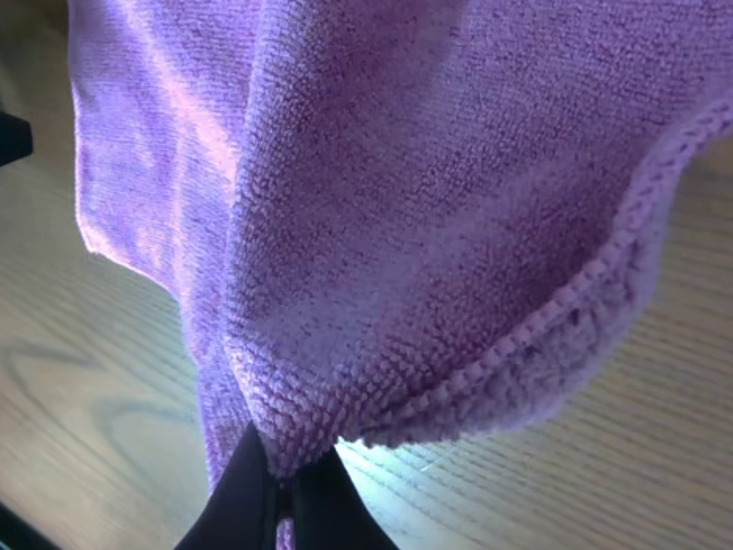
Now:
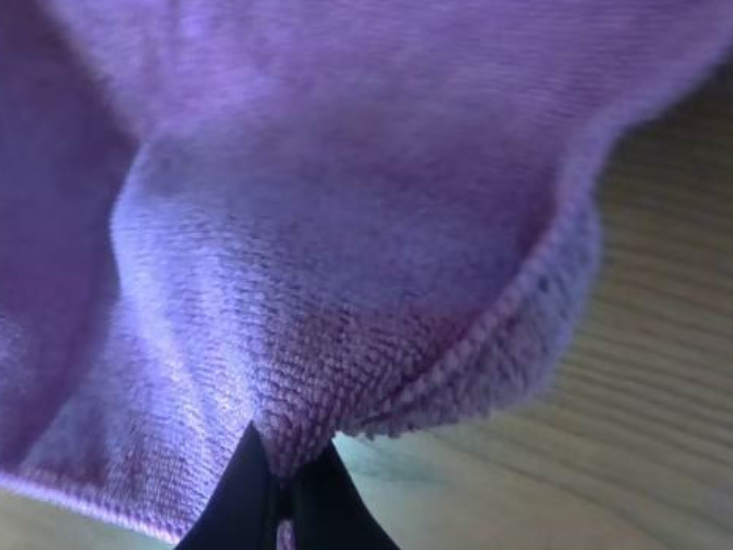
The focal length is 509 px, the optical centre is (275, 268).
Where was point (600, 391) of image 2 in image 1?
[531, 494]
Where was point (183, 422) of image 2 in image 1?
hidden
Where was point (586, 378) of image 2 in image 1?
[520, 483]
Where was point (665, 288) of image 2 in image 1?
[575, 428]
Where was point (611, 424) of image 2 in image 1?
[540, 519]
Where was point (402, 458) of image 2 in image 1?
[388, 518]
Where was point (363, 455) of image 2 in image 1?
hidden
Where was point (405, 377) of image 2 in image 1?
on the gripper
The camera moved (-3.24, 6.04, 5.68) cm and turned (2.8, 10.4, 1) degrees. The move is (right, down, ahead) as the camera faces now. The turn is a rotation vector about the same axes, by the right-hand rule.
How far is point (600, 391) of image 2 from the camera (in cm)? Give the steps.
In image 1: (531, 494)
Lens distortion: small
Corrected for the turn = (531, 494) rotated by (-2.8, -10.4, -1) degrees = (432, 504)
Disparity in x = 432 - 600 = -168 px
Pixels from centre = 432 - 275 = 157 px
Depth = (focal length * move right - pixels from centre * move ahead) / disparity = (509 * (-3.24) - 157 * 5.68) / (-168) = (-1649.16 - 891.76) / (-168) = -2540.92 / (-168) = 15.1 cm
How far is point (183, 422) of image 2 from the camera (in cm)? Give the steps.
In image 1: hidden, so can't triangulate
Depth ~ 12.4 cm
